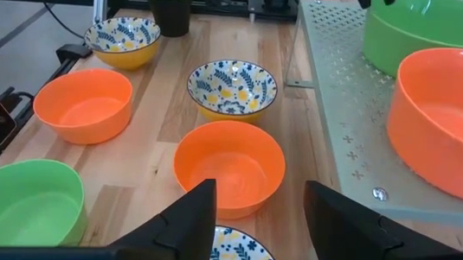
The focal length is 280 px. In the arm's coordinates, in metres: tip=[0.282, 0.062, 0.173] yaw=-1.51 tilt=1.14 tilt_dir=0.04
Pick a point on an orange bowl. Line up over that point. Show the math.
Orange bowl: pixel (449, 117)
Where the gripper would land: below the image
Offset right in the image ~ 0.147 m
Offset up in the image ~ 0.093 m
Image right, in the arm's axes = (cos(yaw), sin(yaw)) = (cos(-1.51), sin(-1.51)) = (0.061, -0.998)
Image up, in the arm's axes = (-sin(yaw), cos(yaw)) = (0.998, 0.061)
Move = offset right * image right + offset up * image up = 0.147 * (0.061, -0.998) + 0.093 * (0.998, 0.061) = (0.102, -0.141) m
Target = tip + move = (0.282, 0.062) + (0.102, -0.141) = (0.384, -0.079) m
Distance to move = sqrt(0.102**2 + (-0.141)**2) = 0.174 m
Lined up before the move (within 0.02 m)? 0.174 >= 0.02, so no
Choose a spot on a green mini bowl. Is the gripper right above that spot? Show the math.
Green mini bowl: pixel (20, 206)
Where the gripper would land: below the image
Offset right in the image ~ -0.227 m
Offset up in the image ~ 0.097 m
Image right, in the arm's axes = (cos(yaw), sin(yaw)) = (cos(-1.51), sin(-1.51)) = (0.061, -0.998)
Image up, in the arm's axes = (-sin(yaw), cos(yaw)) = (0.998, 0.061)
Move = offset right * image right + offset up * image up = -0.227 * (0.061, -0.998) + 0.097 * (0.998, 0.061) = (0.083, 0.232) m
Target = tip + move = (0.282, 0.062) + (0.083, 0.232) = (0.365, 0.294) m
Distance to move = sqrt(0.083**2 + 0.232**2) = 0.246 m
Lined up (within 0.02 m)? 0.246 >= 0.02, so no
